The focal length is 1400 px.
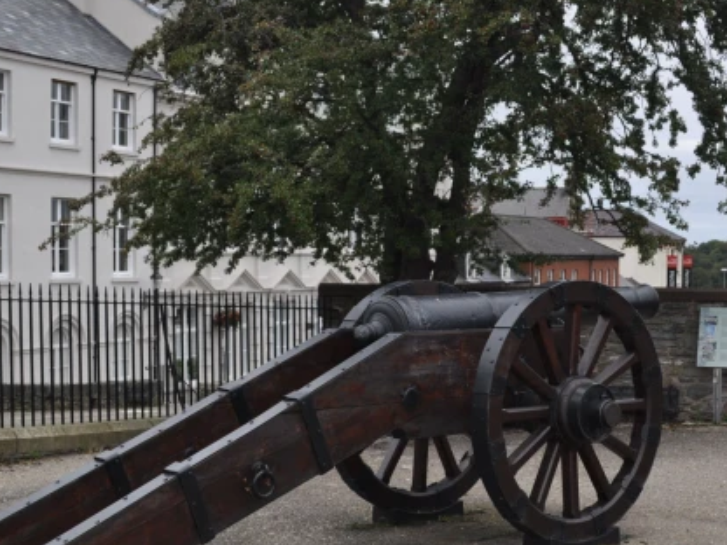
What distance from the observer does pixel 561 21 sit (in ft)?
46.3

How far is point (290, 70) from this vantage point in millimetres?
14170

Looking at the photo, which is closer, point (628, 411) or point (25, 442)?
point (628, 411)

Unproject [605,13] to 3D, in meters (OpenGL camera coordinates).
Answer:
(2.42, 2.60, -14.02)

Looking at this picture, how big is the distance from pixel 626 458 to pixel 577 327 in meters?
0.93

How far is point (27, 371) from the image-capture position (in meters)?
27.8

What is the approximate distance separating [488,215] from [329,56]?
93.3 inches

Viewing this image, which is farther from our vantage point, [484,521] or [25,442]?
[25,442]

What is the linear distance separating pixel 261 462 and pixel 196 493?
41 cm

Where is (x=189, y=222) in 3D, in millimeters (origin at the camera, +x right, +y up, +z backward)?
(-1843, 526, -15135)

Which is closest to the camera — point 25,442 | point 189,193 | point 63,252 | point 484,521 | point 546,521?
point 546,521

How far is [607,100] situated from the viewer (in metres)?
14.5

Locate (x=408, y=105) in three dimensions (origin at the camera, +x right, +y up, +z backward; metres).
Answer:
(0.46, 1.70, -14.36)

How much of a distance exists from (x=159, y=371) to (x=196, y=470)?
8.58 metres

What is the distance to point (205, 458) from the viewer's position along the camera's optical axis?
671 centimetres

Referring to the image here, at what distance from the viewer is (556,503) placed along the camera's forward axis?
9958mm

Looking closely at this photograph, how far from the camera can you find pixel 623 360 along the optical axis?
867 cm

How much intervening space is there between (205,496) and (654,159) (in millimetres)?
9845

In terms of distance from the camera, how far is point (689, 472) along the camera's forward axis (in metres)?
11.8

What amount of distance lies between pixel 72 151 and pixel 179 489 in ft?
102

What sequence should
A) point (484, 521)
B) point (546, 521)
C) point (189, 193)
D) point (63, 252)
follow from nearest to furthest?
point (546, 521), point (484, 521), point (189, 193), point (63, 252)

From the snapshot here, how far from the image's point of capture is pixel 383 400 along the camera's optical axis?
24.7ft
